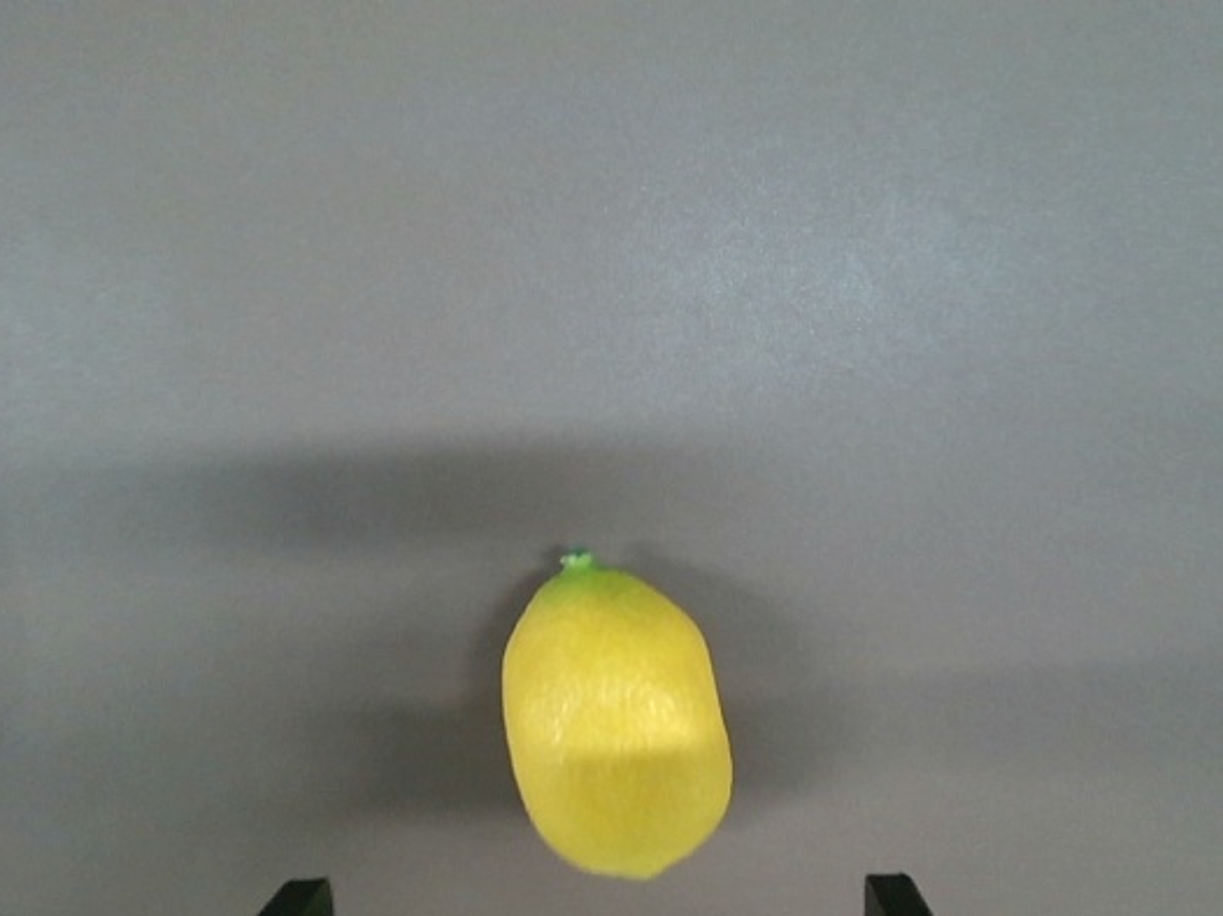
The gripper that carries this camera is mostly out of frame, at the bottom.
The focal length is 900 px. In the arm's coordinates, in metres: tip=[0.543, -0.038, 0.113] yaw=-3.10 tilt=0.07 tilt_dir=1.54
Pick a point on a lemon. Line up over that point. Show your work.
Lemon: at (617, 738)
Spot straight below the gripper: (617, 750)
Error right in the image ≈ 0.000 m
Error up in the image ≈ 0.003 m
Image right, in the arm's axes = (cos(yaw), sin(yaw)) = (cos(-3.10), sin(-3.10)) = (-0.999, -0.042)
Image up, in the arm's axes = (-sin(yaw), cos(yaw)) = (0.042, -0.999)
Move = error right × image right + error up × image up = 0.000 × (-0.999, -0.042) + 0.003 × (0.042, -0.999) = (0.000, -0.003) m
Target = tip + move = (0.543, -0.038) + (0.000, -0.003) = (0.543, -0.041) m
Length of the move = √(0.000² + (-0.003)²) = 0.003 m
Lined up before the move (within 0.02 m)? 0.003 < 0.02, so yes
